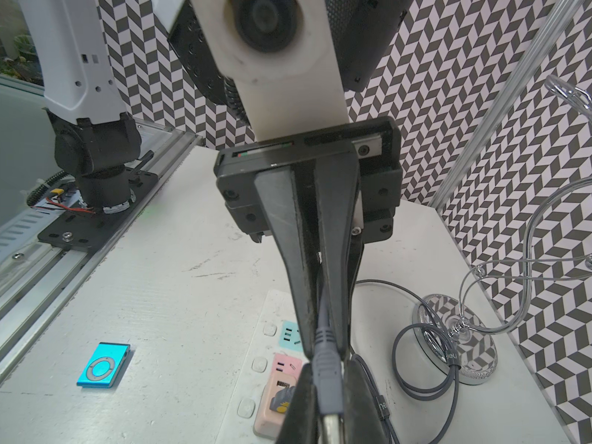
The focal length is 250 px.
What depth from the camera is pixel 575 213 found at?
387 mm

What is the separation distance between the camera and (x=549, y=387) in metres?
0.36

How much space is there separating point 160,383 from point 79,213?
28.4 cm

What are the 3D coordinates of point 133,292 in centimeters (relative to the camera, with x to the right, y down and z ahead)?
(-21.7, 9.0, 34.6)

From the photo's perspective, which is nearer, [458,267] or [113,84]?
[113,84]

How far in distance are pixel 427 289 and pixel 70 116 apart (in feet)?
2.12

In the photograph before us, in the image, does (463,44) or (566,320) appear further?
(463,44)

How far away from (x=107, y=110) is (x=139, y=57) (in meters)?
0.36

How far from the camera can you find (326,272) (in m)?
0.10

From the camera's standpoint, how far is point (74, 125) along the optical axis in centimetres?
34.0

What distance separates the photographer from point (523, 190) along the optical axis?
485mm

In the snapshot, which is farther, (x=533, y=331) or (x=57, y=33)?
(x=533, y=331)

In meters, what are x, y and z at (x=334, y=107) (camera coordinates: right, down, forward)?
(0.020, -0.053, 0.125)

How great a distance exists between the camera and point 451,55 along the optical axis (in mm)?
552

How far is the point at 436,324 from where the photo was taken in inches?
16.55

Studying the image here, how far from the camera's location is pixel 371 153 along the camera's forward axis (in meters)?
0.13

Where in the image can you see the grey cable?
(328, 368)

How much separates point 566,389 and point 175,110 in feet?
3.10
